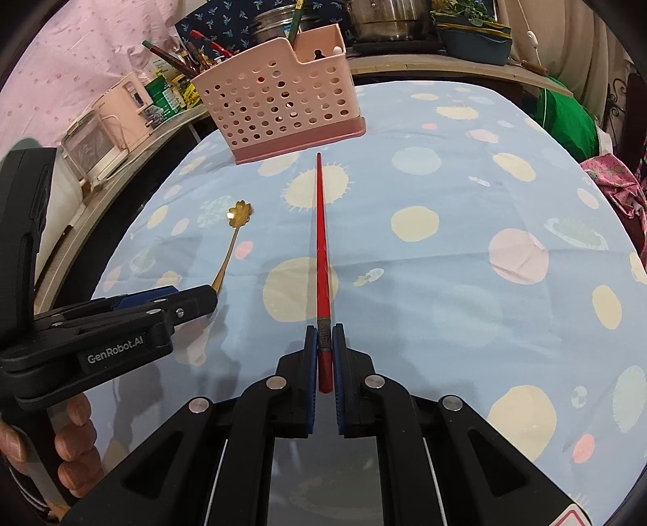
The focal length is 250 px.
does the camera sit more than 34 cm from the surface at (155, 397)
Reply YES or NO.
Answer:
NO
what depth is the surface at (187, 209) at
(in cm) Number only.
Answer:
28.6
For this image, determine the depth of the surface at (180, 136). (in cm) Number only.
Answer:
56.1
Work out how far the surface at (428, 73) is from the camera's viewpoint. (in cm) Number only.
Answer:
41.2
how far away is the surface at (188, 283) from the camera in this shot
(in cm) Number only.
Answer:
20.3
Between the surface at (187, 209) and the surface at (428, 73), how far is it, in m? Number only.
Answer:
0.583
